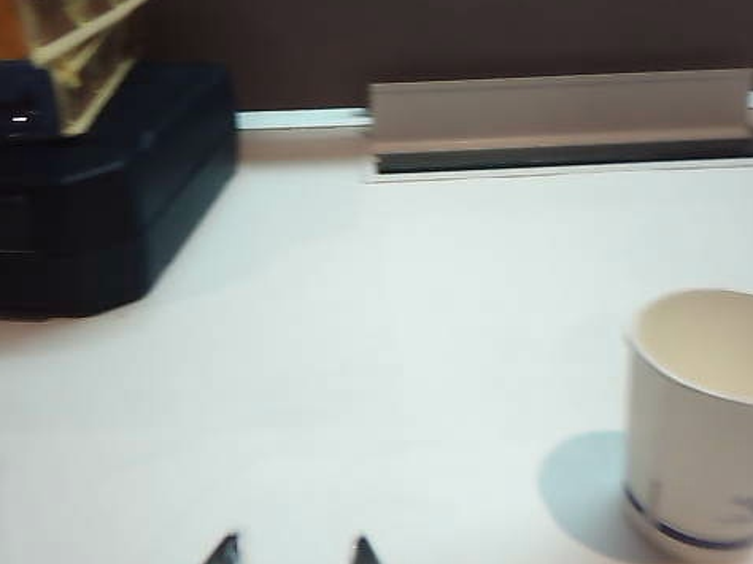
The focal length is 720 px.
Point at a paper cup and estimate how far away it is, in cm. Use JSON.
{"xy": [742, 377], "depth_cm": 28.6}
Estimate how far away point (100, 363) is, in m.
0.394
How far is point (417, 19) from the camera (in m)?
0.681
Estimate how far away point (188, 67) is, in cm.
59.8
